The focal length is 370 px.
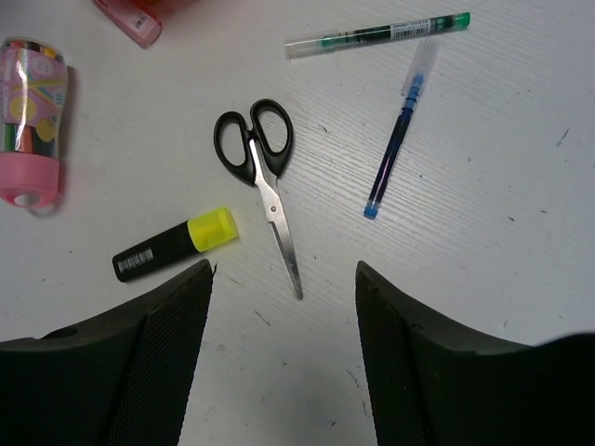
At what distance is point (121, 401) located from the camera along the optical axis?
0.242ft

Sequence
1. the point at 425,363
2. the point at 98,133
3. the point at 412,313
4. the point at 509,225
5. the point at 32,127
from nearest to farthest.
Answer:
1. the point at 425,363
2. the point at 412,313
3. the point at 509,225
4. the point at 32,127
5. the point at 98,133

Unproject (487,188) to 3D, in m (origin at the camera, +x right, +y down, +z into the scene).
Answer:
(0.137, -0.029, 0.261)

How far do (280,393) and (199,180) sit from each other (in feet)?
0.586

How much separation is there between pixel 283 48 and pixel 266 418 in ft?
0.959

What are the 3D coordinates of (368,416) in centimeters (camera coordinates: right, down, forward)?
(5.1, 13.6, 26.1)

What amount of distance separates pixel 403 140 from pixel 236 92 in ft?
0.461

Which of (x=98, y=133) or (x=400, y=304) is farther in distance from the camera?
(x=98, y=133)

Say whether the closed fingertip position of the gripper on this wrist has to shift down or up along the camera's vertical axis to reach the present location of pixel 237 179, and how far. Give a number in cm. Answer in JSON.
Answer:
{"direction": "up", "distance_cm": 5.6}

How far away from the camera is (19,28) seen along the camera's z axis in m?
0.342

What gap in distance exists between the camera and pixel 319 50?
11.49 inches

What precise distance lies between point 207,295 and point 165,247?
156mm

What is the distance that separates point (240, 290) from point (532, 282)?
0.211 m

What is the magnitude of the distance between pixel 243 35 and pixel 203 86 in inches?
2.14

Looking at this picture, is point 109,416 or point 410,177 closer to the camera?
point 109,416

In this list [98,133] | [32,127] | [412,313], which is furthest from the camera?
[98,133]

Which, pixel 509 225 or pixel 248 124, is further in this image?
pixel 248 124

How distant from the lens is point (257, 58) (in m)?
0.300

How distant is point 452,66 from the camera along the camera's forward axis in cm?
27.3

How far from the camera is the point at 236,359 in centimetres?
28.1

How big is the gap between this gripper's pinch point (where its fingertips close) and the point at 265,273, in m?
0.136

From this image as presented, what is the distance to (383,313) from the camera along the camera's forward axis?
0.328ft

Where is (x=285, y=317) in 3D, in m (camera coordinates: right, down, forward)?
(-0.009, 0.068, 0.277)

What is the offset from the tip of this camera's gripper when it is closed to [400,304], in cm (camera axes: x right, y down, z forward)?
(3.4, 0.4, -5.1)

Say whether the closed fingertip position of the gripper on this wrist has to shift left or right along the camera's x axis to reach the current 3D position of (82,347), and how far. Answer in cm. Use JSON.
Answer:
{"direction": "left", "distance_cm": 3.1}

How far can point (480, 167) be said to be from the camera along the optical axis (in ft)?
0.865

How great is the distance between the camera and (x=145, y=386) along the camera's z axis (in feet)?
0.280
